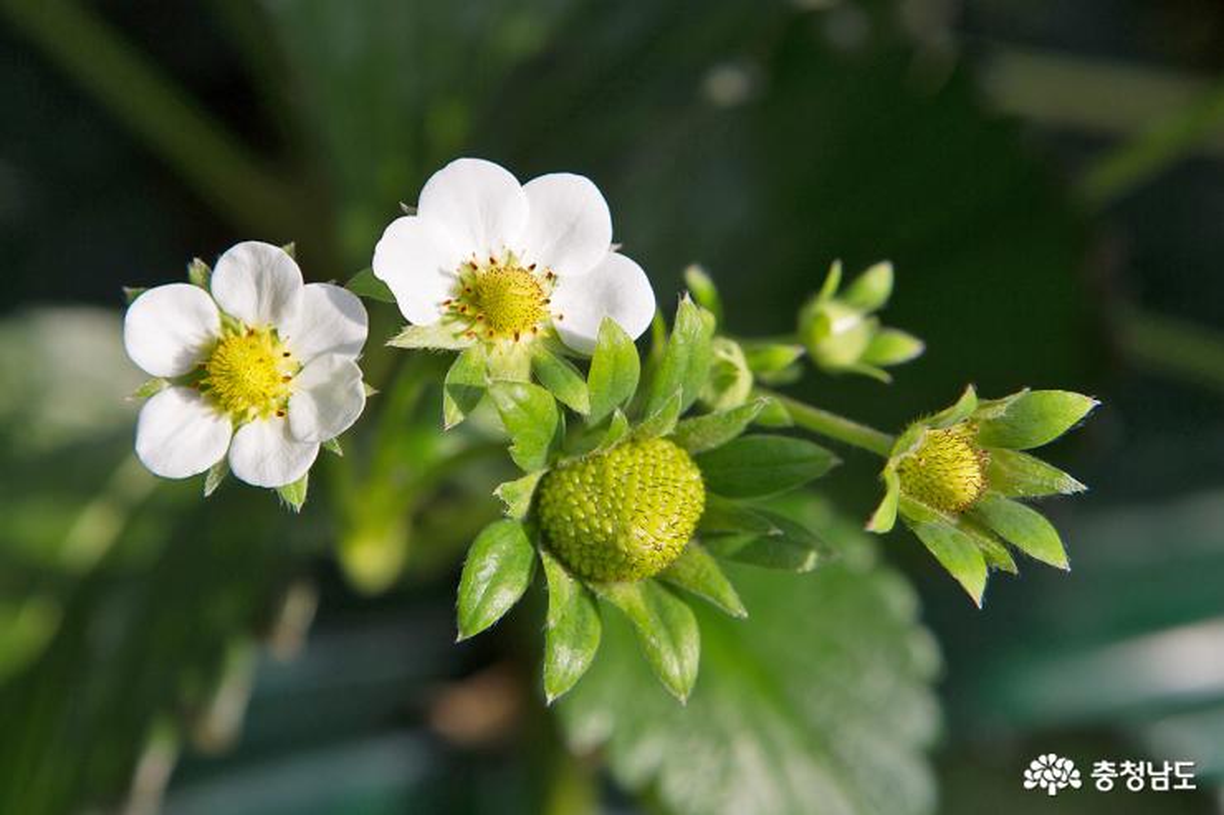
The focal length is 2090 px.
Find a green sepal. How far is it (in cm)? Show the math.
Position in the image: (568, 629)
Edge pixels: (559, 561), (568, 690)
Apparent size = √((568 - 559)² + (690 - 561)²) = 129 px
Physical size ≈ 1.2 cm
Distance = focal length × physical size / apparent size = 2090 × 1.2 / 129 = 19.4 cm
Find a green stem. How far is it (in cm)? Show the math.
Position in the image: (834, 425)
Edge pixels: (758, 392), (892, 448)
Apparent size = √((892 - 758)² + (448 - 392)²) = 145 px
Physical size ≈ 1.5 cm
Distance = focal length × physical size / apparent size = 2090 × 1.5 / 145 = 21.6 cm
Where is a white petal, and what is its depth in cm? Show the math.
Position in the image: (475, 205)
Edge pixels: (427, 181), (521, 230)
Apparent size = √((521 - 427)² + (230 - 181)²) = 106 px
Physical size ≈ 1.0 cm
Distance = focal length × physical size / apparent size = 2090 × 1.0 / 106 = 19.7 cm
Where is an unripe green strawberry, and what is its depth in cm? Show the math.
Position in the image: (622, 509)
Edge pixels: (545, 538), (702, 483)
Apparent size = √((702 - 545)² + (538 - 483)²) = 166 px
Physical size ≈ 1.6 cm
Distance = focal length × physical size / apparent size = 2090 × 1.6 / 166 = 20.1 cm
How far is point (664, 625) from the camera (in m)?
0.203
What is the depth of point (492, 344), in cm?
20.4
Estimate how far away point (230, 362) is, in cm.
20.6
